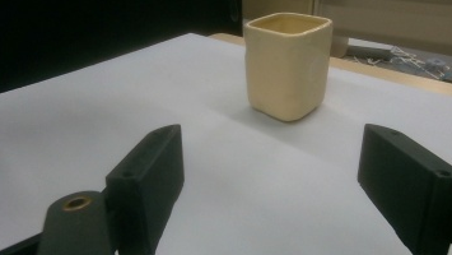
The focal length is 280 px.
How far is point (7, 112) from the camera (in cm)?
39.2
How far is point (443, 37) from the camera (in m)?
1.335
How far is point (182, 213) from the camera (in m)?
0.236
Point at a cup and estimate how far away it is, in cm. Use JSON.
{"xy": [288, 65], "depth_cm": 29.4}
